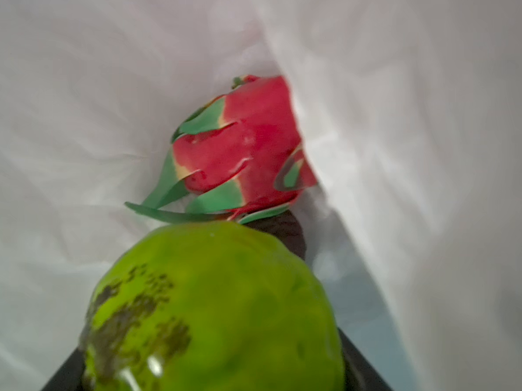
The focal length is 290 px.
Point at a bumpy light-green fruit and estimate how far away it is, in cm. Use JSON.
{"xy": [210, 340], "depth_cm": 6.3}
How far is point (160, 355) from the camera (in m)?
0.063
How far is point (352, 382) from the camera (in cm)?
7.1
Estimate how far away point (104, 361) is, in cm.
6.6
